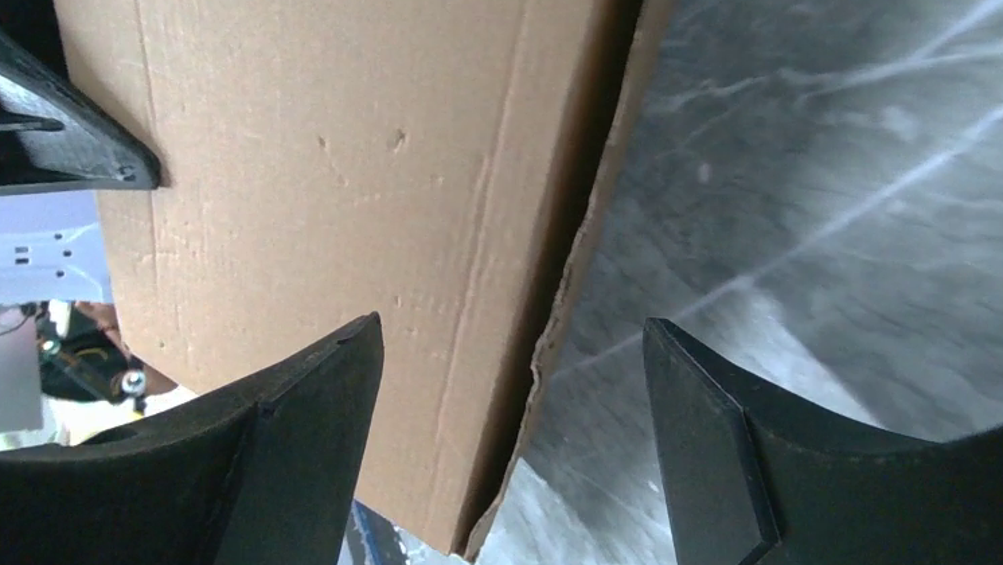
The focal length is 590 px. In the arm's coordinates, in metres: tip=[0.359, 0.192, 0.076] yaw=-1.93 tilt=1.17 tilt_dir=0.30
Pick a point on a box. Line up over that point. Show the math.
Box: at (360, 84)
Going straight down, the gripper lands at: (682, 309)
Gap right in the image ~ -0.025 m
Gap up in the image ~ 0.063 m
Image right, in the arm's axes = (cos(yaw), sin(yaw)) = (cos(-1.93), sin(-1.93)) = (-0.352, -0.936)
Image up, in the arm's axes = (-sin(yaw), cos(yaw)) = (0.936, -0.352)
Move = gap right * image right + gap up * image up = -0.025 * (-0.352, -0.936) + 0.063 * (0.936, -0.352) = (0.068, 0.001) m
New position = tip + move = (0.359, 0.192) + (0.068, 0.001) = (0.427, 0.193) m
Length of the move = sqrt(0.068**2 + 0.001**2) = 0.068 m
Lined up already (within 0.02 m)? 0.068 >= 0.02, so no
